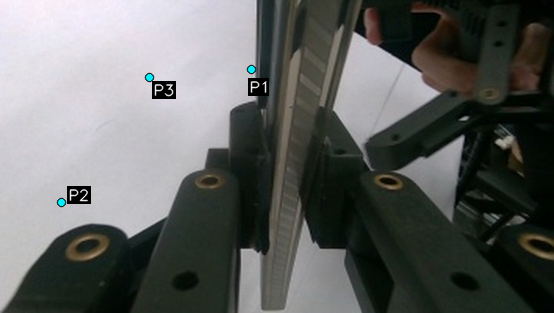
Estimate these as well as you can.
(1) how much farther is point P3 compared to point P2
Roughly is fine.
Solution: Depth difference is 9 centimeters.
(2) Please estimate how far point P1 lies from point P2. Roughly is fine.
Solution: Around 22 centimeters, point to point.
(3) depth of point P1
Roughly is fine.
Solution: About 36 centimeters from the camera.
